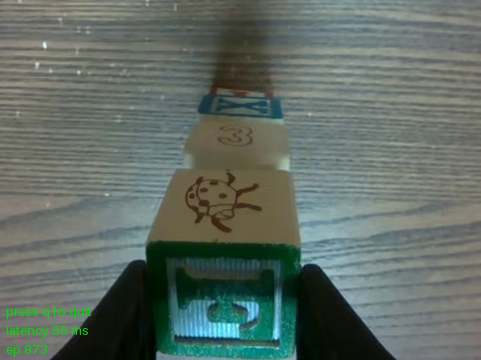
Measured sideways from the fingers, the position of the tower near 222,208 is 4 millimeters left.
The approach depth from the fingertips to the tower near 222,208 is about 6 millimeters.
